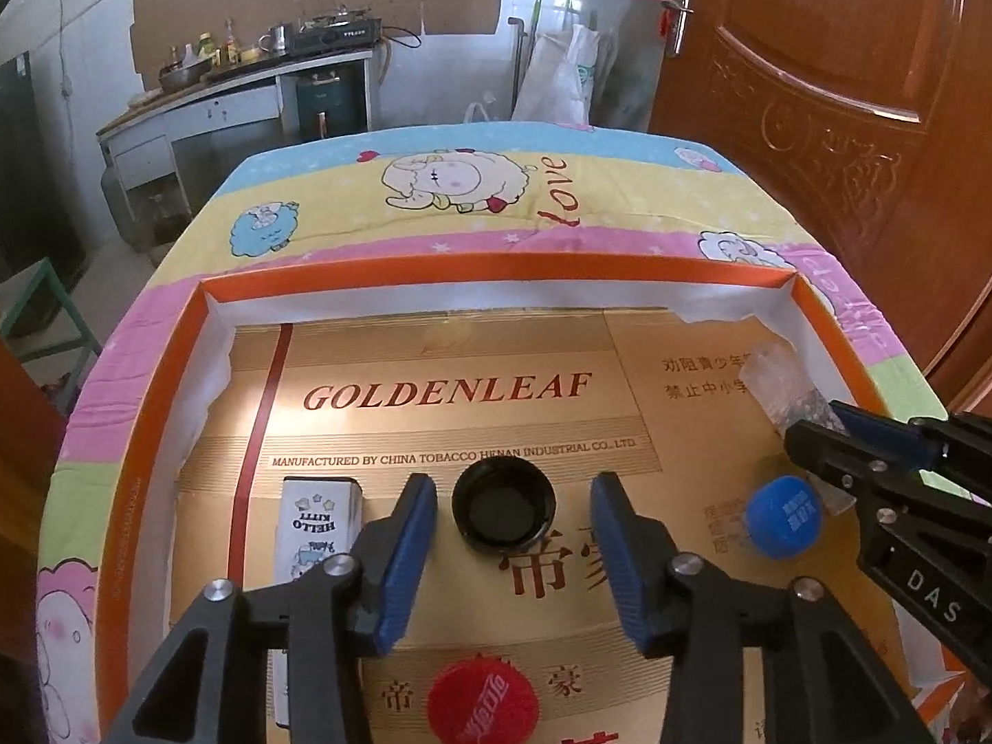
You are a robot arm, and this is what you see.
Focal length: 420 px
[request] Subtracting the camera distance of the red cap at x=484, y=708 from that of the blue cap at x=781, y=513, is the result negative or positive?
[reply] positive
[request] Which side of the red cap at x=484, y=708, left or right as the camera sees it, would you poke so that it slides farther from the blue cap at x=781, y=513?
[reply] right
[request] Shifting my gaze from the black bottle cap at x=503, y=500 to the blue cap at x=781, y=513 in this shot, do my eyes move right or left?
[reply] right
